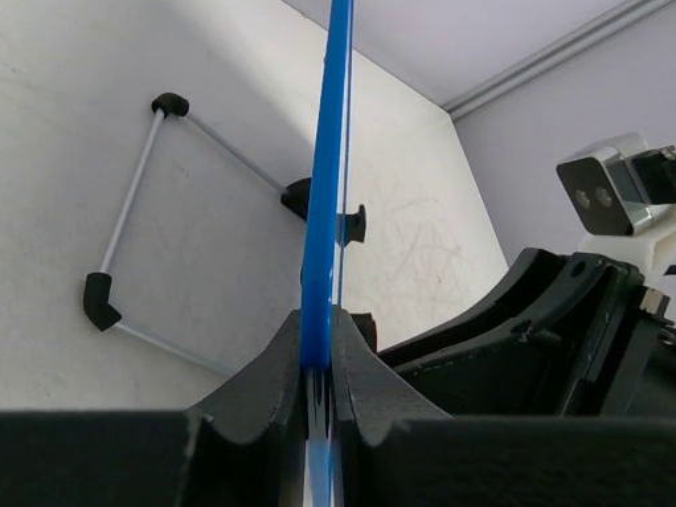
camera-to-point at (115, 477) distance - 3.0cm
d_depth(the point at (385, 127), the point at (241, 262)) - 29.2cm
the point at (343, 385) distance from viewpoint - 9.0cm
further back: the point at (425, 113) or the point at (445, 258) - the point at (425, 113)
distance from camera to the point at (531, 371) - 21.3cm
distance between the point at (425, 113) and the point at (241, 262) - 52.9cm
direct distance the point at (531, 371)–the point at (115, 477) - 20.8cm
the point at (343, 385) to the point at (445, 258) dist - 52.8cm
